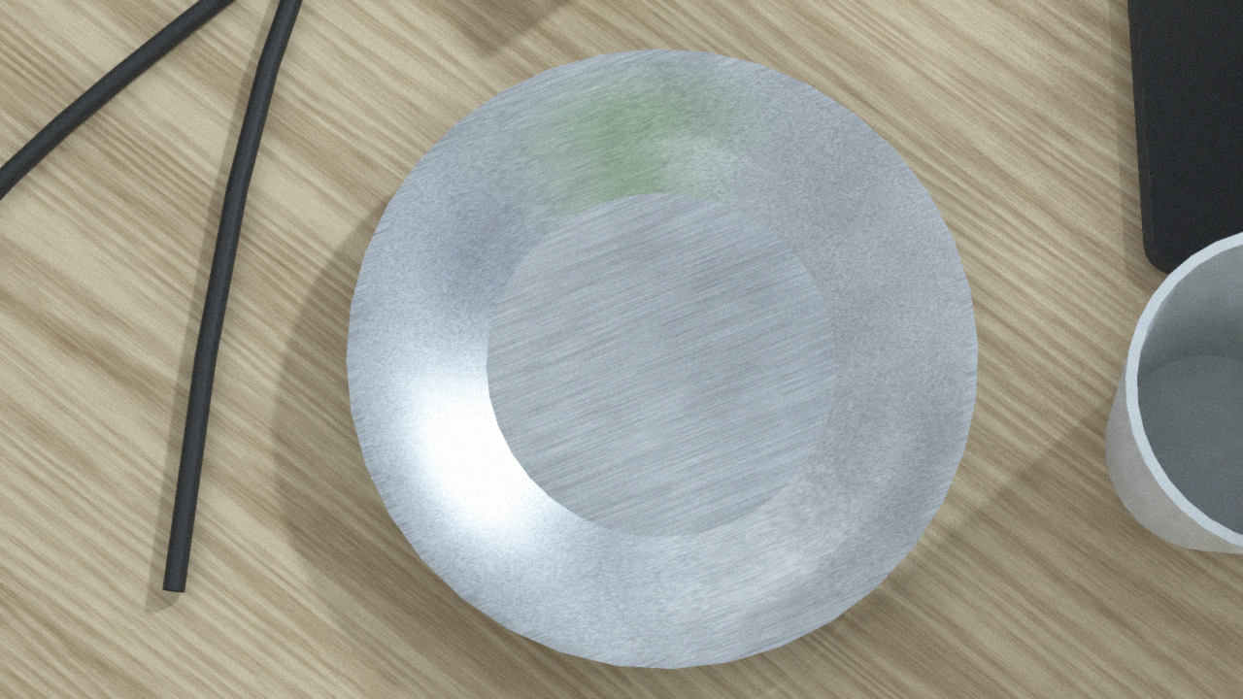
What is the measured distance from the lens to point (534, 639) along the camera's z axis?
716 mm

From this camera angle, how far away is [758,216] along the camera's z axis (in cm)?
75.8

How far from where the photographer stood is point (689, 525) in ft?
2.43

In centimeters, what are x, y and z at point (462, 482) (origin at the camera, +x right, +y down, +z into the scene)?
(-4.7, 4.0, 73.5)

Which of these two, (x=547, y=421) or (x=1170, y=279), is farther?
(x=547, y=421)

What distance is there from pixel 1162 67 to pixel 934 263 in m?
0.10

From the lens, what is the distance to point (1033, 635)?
73.8cm

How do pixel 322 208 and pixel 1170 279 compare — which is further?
pixel 322 208

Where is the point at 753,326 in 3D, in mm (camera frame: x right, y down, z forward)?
(40, -7, 752)

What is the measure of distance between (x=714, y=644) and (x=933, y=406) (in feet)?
0.32

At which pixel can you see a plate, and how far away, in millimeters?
[662,358], 750 millimeters

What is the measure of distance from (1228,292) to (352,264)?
26.1cm

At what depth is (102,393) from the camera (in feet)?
2.47

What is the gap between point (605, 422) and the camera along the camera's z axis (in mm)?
746

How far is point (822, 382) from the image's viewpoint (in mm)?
749

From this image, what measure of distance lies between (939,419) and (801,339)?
50 mm

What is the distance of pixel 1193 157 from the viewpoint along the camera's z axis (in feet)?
2.49

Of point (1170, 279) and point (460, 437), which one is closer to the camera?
point (1170, 279)
